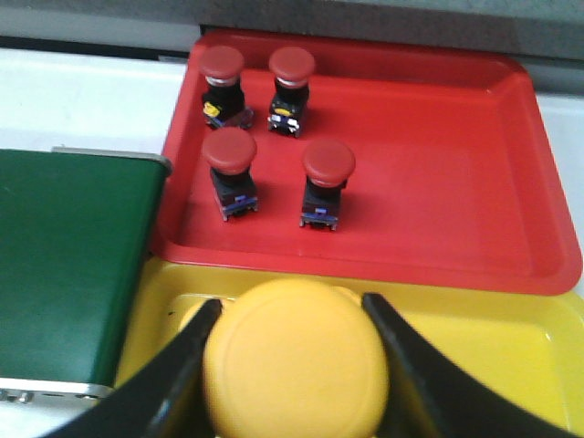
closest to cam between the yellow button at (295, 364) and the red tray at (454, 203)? the yellow button
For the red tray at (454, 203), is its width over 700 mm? no
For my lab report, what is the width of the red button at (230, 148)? 3.6 cm
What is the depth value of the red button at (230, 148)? 31.3 cm
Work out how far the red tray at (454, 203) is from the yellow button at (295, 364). 34.0 cm
